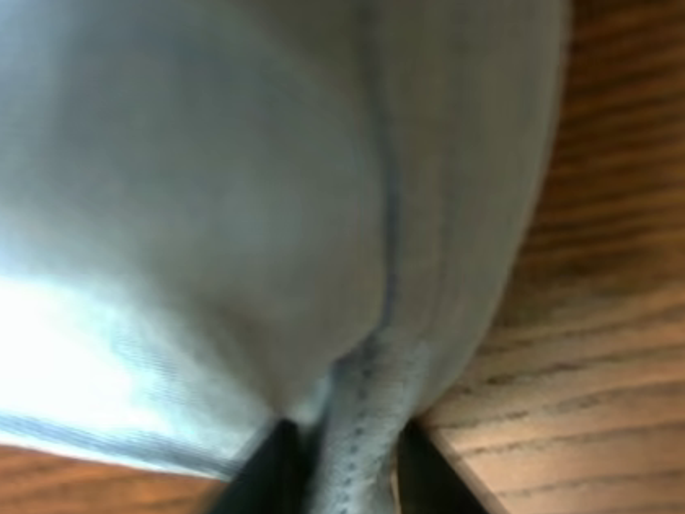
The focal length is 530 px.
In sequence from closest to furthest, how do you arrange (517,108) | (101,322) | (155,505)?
(517,108)
(101,322)
(155,505)

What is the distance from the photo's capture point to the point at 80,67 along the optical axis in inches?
2.52

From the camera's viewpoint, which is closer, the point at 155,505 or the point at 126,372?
the point at 126,372

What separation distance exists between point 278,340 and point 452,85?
4.6 cm

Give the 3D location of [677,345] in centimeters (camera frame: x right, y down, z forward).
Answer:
(5.0, 1.3, 7.8)

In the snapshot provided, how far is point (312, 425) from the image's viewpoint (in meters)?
0.09

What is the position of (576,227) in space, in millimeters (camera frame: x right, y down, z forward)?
(32, -4, 71)

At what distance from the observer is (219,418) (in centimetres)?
9.5

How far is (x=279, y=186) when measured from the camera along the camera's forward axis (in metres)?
0.07

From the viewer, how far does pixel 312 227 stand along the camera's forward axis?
0.234 feet

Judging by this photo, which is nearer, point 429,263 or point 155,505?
point 429,263

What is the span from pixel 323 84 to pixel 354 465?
61 millimetres

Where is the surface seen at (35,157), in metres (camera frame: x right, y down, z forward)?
(-0.042, -0.013, 0.071)

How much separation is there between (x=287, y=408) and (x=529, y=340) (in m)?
0.04

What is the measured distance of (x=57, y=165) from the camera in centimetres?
7.1

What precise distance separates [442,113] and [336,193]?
0.054 ft

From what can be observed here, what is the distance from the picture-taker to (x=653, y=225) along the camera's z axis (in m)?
0.07

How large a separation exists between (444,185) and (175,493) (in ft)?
0.30

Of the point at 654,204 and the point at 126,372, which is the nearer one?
the point at 654,204

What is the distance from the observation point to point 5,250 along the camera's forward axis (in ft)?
0.27

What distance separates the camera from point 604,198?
68mm

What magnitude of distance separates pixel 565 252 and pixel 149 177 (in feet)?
0.19

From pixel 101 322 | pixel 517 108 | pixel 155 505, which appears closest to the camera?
pixel 517 108
